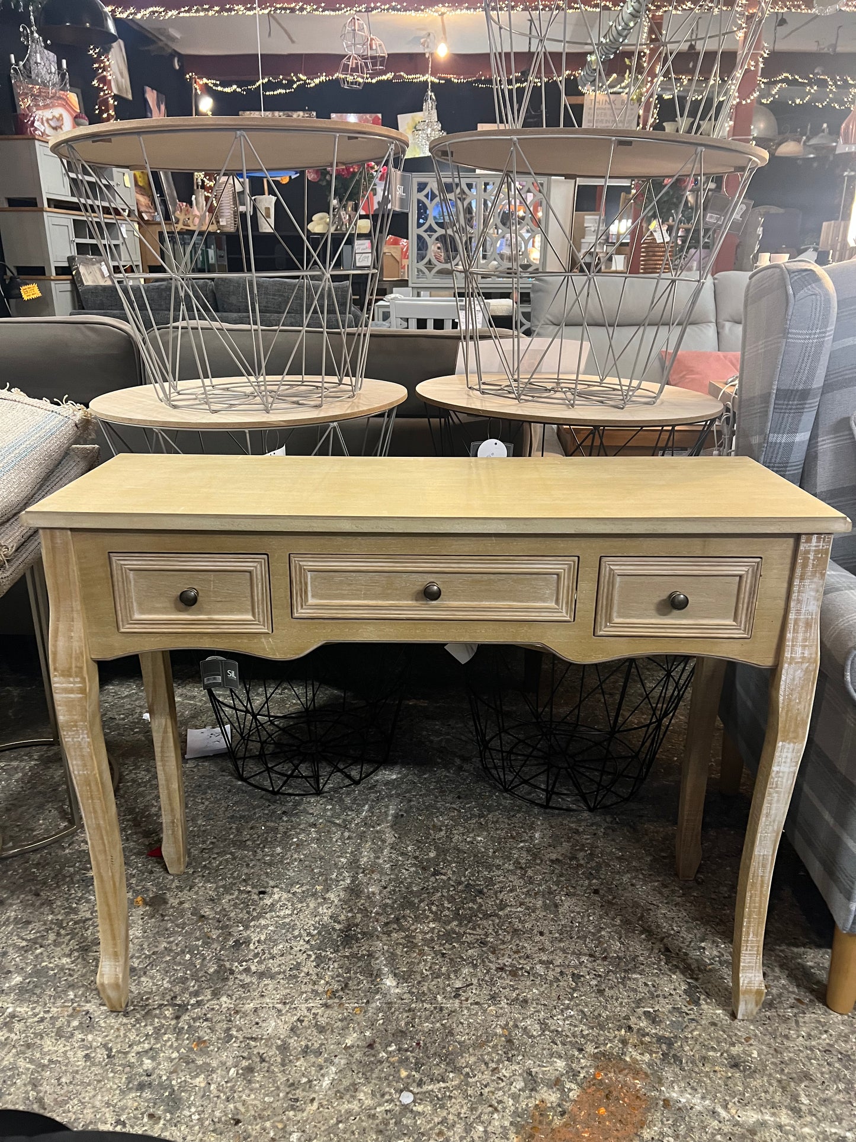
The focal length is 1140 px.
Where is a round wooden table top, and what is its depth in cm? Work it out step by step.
Position in the image: (228, 143)
Opposite edges: (50, 143), (406, 143)
Span in the image = 406 - 50 = 356 px
Actual span: about 52.1 cm
Distance from the camera = focal length * actual span / span in the image = 1140 * 52.1 / 356 = 166.8 cm
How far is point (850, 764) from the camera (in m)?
1.646
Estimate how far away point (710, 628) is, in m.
1.561
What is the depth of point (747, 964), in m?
1.687
